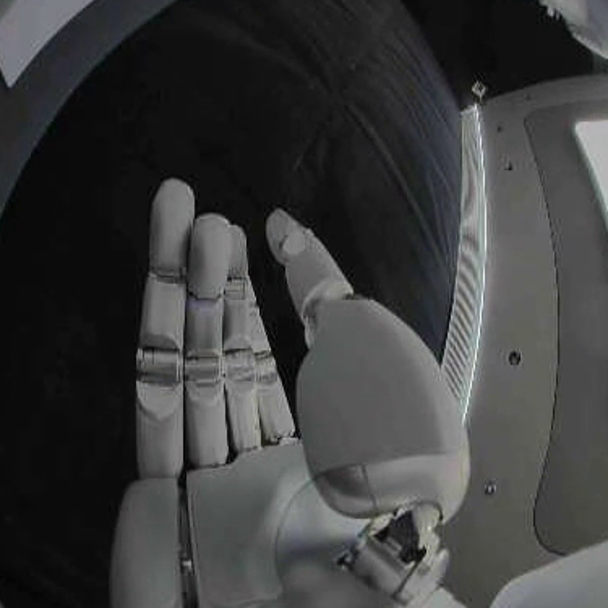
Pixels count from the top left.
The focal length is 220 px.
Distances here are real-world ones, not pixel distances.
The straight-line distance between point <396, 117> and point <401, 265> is 70.6 centimetres.
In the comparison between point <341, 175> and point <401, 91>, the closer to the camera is point <341, 175>.
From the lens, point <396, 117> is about 102.8 centimetres away.
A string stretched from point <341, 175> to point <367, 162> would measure 19.7 centimetres.
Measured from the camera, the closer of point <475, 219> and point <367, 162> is point <367, 162>.
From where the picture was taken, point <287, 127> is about 62.1 centimetres away.
